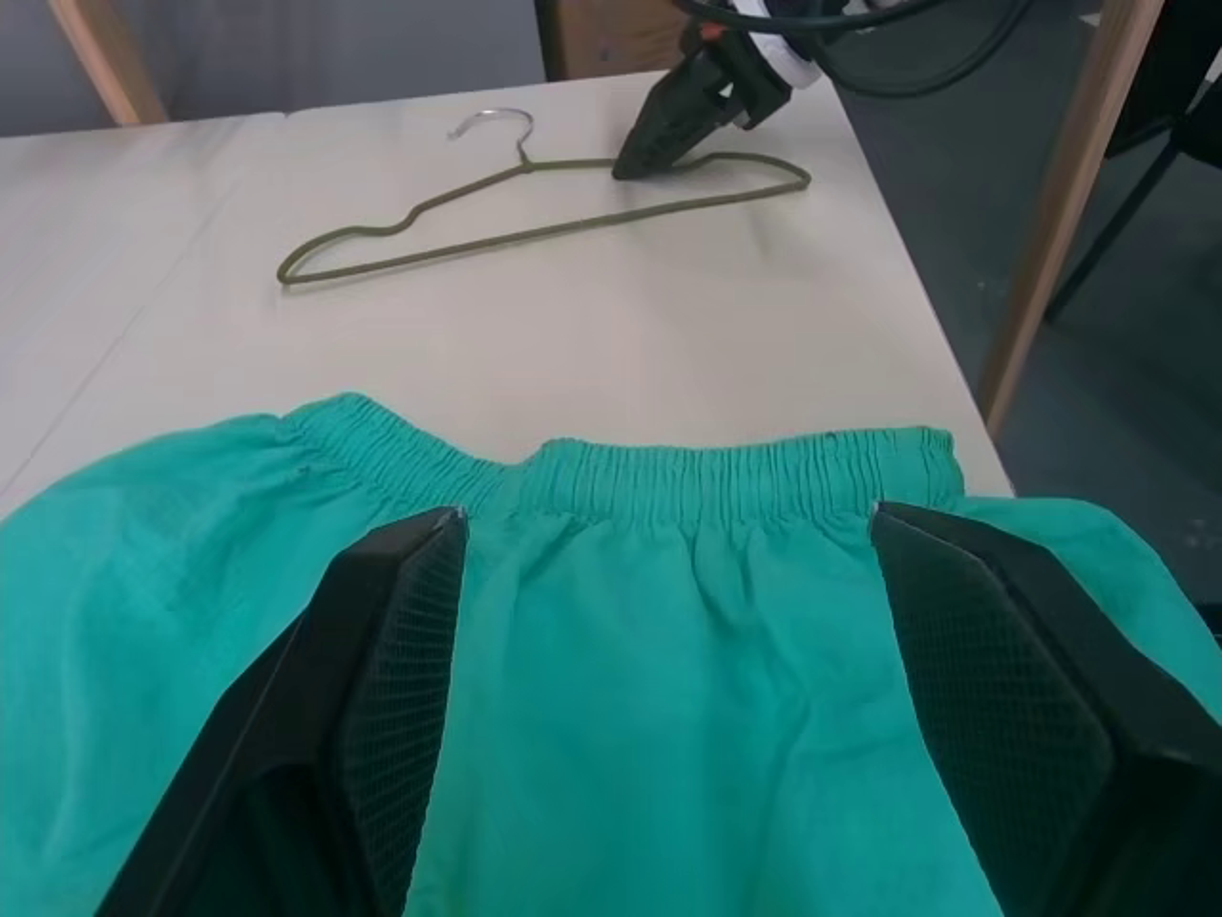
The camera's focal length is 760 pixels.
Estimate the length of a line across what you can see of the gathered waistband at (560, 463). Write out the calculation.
Real span ≈ 19.7 cm
Opposite edges: (325, 450), (962, 486)
Span in pixels = sqrt((962 - 325)^2 + (486 - 450)^2) = 638 px
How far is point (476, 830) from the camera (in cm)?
16.6
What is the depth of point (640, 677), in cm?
18.7
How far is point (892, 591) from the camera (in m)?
0.101
